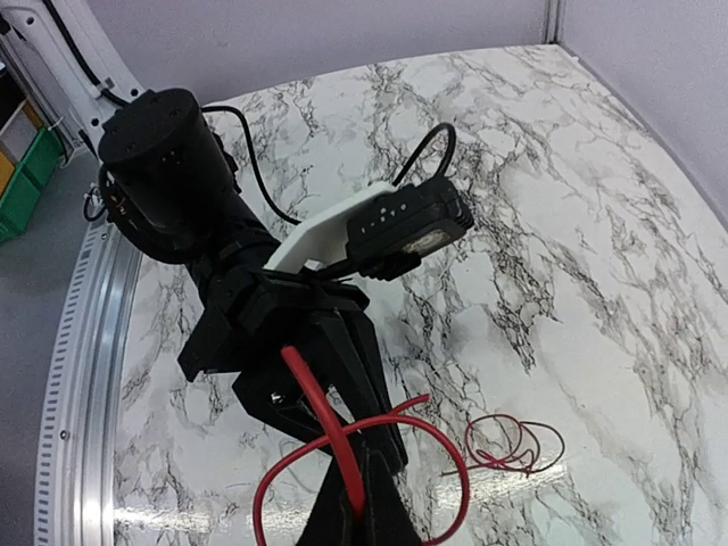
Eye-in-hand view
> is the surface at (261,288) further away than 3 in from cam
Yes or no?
Yes
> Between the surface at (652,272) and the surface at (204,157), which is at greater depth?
The surface at (652,272) is further.
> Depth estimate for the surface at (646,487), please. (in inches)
That's 8.5 in.
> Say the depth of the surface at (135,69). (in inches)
23.5 in or so.
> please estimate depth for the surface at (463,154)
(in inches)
That's 17.4 in.
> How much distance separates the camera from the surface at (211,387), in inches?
Somewhere near 12.9 in.
